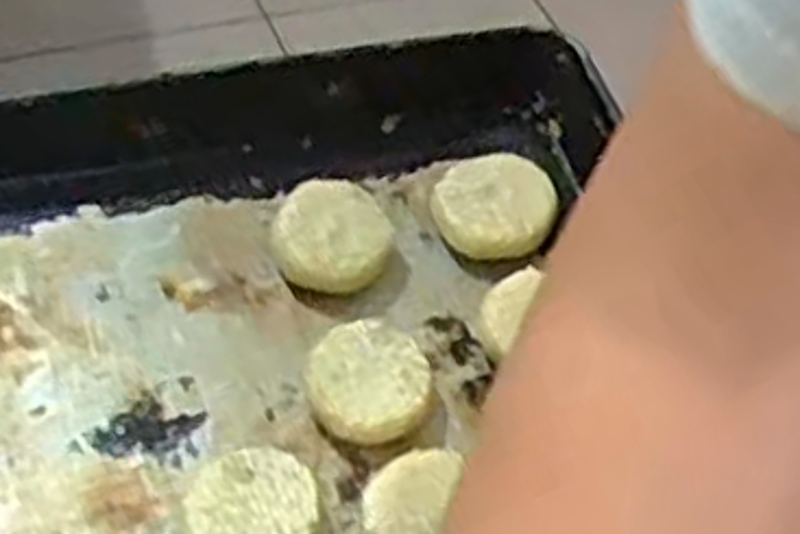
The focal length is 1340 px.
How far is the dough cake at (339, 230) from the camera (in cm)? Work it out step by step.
Endpoints: (268, 237), (394, 237)
Real size: about 6.0 cm
Apparent size = 394 - 268 = 126 px
Depth = focal length * real size / apparent size = 1340 * 6.0 / 126 = 63.8 cm
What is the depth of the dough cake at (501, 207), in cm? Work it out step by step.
Endpoints: (427, 206), (559, 206)
Real size: about 6.5 cm
Apparent size = 559 - 427 = 132 px
Depth = focal length * real size / apparent size = 1340 * 6.5 / 132 = 66.0 cm
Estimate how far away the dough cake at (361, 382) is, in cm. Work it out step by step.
Endpoints: (304, 382), (434, 382)
Real size: about 5.9 cm
Apparent size = 434 - 304 = 130 px
Depth = focal length * real size / apparent size = 1340 * 5.9 / 130 = 60.8 cm
